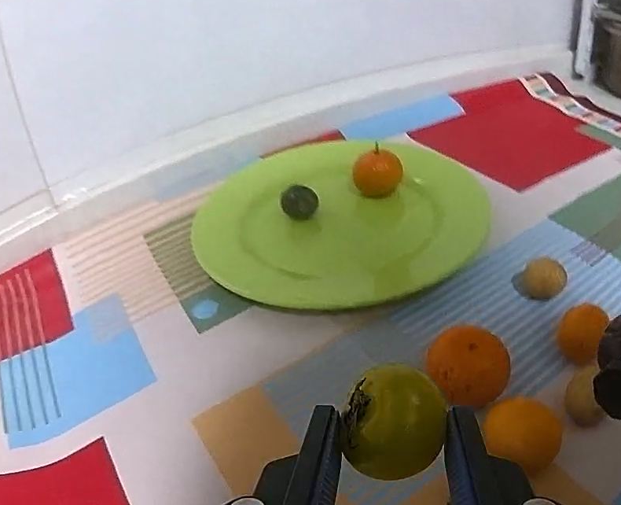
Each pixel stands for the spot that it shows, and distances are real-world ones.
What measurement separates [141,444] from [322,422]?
0.551 feet

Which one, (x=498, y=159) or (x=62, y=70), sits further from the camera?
(x=498, y=159)

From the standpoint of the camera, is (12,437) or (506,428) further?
(12,437)

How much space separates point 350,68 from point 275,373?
0.34m

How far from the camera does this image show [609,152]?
1.427ft

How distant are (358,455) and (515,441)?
0.11 meters

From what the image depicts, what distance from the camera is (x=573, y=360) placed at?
22.9 centimetres

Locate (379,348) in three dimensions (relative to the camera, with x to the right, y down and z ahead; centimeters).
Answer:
(3.8, 5.4, 26.5)

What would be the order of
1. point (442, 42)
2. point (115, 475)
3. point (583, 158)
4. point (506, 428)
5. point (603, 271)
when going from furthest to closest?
1. point (442, 42)
2. point (583, 158)
3. point (603, 271)
4. point (115, 475)
5. point (506, 428)

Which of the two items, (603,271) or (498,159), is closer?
(603,271)

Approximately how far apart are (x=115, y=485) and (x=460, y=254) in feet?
0.80

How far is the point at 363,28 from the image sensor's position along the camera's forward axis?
459 millimetres

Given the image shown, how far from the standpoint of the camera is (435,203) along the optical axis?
1.189 feet

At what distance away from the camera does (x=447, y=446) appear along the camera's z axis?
108 millimetres

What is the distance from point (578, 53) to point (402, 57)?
32.8 centimetres

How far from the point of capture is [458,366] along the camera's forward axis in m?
0.21

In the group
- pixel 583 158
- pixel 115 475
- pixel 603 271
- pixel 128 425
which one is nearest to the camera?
pixel 115 475

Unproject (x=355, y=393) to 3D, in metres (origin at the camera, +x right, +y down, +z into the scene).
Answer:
(0.011, 0.034, 0.114)

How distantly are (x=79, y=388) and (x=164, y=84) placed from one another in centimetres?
25.4

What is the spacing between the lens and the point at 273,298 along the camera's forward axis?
0.28m

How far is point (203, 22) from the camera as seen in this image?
0.38 m

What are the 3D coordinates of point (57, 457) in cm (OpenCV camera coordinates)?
(-14.8, 10.9, 22.8)

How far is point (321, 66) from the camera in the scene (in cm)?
45.9
